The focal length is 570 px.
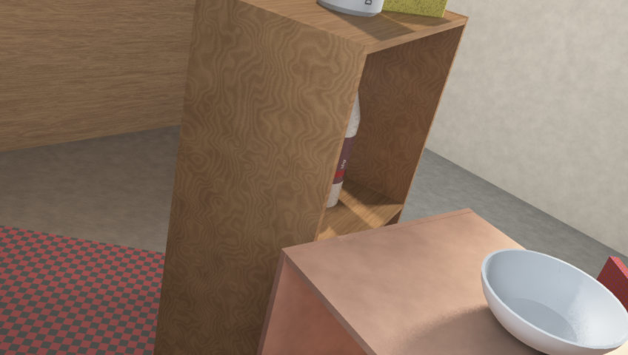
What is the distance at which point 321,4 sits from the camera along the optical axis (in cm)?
61.4

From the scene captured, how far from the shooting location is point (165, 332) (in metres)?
0.76

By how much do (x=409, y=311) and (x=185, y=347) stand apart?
38.3 cm

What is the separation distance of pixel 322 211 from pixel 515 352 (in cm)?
22.0

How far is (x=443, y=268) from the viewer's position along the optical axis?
0.56 meters

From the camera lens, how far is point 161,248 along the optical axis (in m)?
2.62

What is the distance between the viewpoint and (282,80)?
0.55 meters

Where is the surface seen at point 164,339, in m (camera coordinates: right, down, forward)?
(-0.203, 0.221, 0.769)

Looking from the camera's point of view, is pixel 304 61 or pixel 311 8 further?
pixel 311 8

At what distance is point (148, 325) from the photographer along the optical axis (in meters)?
0.97

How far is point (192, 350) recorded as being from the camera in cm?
74.5

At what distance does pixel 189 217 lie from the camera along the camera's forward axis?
67.0cm

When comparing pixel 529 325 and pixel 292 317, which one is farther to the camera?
pixel 292 317

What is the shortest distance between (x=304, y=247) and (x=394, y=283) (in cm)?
9.0

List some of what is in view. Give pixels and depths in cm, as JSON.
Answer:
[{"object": "bowl", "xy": [552, 304], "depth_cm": 52.9}]

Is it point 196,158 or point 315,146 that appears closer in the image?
point 315,146

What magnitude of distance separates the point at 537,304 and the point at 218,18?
1.354 feet

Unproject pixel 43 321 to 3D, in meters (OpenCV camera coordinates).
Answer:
(-0.442, 0.235, 0.924)
